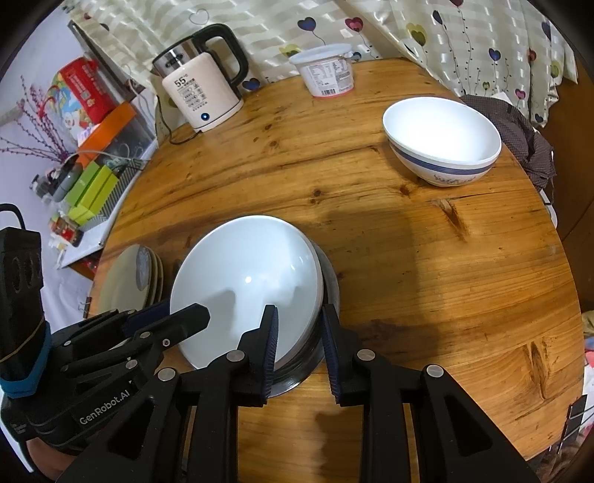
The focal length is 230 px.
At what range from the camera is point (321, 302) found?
0.118 meters

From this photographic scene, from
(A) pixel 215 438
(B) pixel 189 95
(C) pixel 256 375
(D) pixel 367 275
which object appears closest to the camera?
(A) pixel 215 438

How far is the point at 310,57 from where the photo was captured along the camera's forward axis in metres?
0.269

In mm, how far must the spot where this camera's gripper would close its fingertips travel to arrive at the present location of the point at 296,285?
27

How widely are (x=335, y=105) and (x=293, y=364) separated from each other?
0.373 m

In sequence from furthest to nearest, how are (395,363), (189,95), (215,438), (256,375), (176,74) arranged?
(189,95) > (176,74) > (395,363) > (256,375) > (215,438)

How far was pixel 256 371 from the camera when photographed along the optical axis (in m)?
0.072

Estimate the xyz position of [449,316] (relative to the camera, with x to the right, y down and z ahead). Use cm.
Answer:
(11.1, 4.7, 13.5)

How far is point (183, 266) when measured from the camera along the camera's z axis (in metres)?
0.160

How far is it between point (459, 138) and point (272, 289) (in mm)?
228

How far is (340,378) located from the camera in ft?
0.228

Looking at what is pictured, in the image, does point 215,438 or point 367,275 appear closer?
point 215,438

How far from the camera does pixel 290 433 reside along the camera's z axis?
0.434ft

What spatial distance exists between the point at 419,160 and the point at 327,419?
20.0 centimetres

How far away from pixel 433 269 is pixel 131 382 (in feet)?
0.671

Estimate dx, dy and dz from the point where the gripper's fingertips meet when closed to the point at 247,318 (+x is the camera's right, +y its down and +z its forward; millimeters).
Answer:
(-39, 15, 40)

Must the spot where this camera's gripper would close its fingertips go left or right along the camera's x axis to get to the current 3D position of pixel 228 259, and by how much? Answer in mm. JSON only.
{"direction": "left", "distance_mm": 53}

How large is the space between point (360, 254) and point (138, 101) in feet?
2.945

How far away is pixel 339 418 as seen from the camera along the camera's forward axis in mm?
128

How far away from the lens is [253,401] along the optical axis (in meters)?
0.063

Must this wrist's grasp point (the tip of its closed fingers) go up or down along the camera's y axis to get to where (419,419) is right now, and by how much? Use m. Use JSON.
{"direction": "down", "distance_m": 0.018}

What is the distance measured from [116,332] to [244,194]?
0.703 feet

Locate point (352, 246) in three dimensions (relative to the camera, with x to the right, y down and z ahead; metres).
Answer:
(0.048, -0.005, 0.191)

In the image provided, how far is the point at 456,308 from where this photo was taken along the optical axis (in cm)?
13.5

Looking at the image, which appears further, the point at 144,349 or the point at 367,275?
the point at 367,275

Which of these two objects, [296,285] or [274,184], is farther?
[274,184]

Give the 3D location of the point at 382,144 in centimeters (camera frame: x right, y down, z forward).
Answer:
(10.3, -12.9, 23.8)
